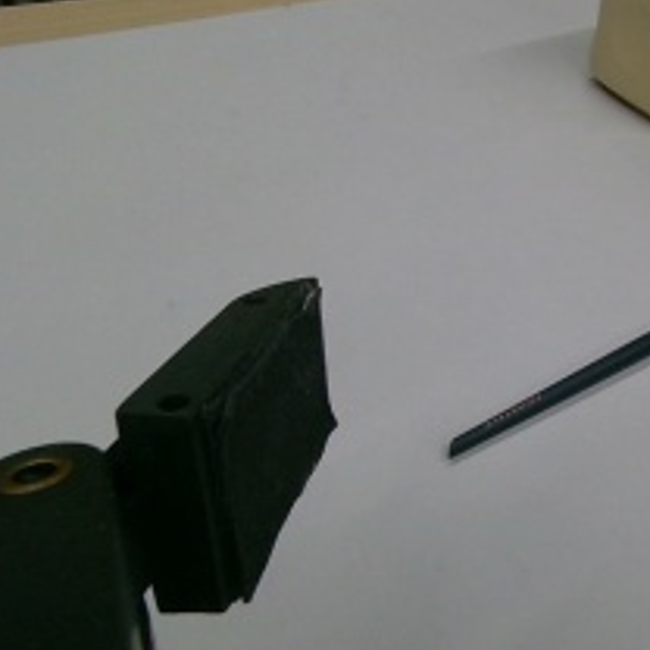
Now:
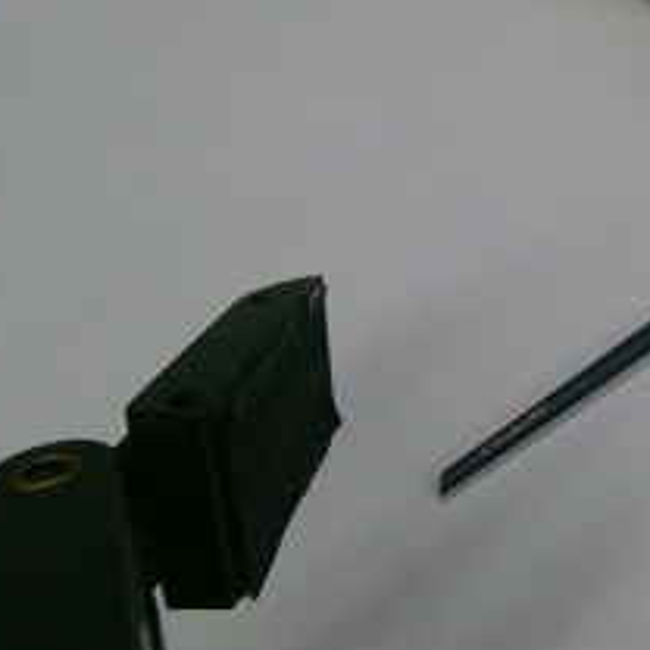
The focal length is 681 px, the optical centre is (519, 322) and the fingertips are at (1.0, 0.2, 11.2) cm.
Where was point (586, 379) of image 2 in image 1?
[579, 378]
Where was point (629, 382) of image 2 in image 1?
[614, 387]
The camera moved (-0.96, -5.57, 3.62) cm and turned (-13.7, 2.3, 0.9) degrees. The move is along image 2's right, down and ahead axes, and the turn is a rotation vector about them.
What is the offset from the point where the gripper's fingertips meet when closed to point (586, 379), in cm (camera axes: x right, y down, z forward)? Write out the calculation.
Same point in image 1: (579, 378)
Lens distortion: small
With the camera's turn undone = (579, 378) rotated by (13.7, -2.3, -0.9) degrees = (551, 213)
Shift in y = 213 - 379 = -166 px
Pixels from centre = 213 - 322 = -109 px
Depth = (focal length * move down - pixels from centre * move ahead) / shift = (681 * (-5.57) - (-109) * 3.62) / (-166) = (-3793.17 - (-394.58)) / (-166) = -3398.59 / (-166) = 20.5 cm
Right of the camera = (x - centre x) * depth / focal length = (586 - 519) * 20.5 / 681 = 2.0 cm
Down from the camera = (y - centre y) * depth / focal length = (379 - 322) * 20.5 / 681 = 1.7 cm
From the fingertips = (right, down, depth) - fingertips = (2.0, 1.7, 20.5) - (1.0, 0.2, 11.2) = (1.0, 1.5, 9.3) cm
Would the fingertips close on that exact spot? no
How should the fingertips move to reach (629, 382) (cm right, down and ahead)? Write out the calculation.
Same point in image 1: (614, 387)
Lens distortion: small
With the camera's turn undone = (614, 387) rotated by (13.7, -2.3, -0.9) degrees = (586, 222)
Shift in y = 222 - 382 = -160 px
Pixels from centre = 222 - 322 = -100 px
Depth = (focal length * move down - pixels from centre * move ahead) / shift = (681 * (-5.57) - (-100) * 3.62) / (-160) = (-3793.17 - (-362)) / (-160) = -3431.17 / (-160) = 21.4 cm
Right of the camera = (x - centre x) * depth / focal length = (629 - 519) * 21.4 / 681 = 3.5 cm
Down from the camera = (y - centre y) * depth / focal length = (382 - 322) * 21.4 / 681 = 1.9 cm
From the fingertips = (right, down, depth) - fingertips = (3.5, 1.9, 21.4) - (1.0, 0.2, 11.2) = (2.5, 1.7, 10.2) cm
Would the fingertips close on that exact spot? no
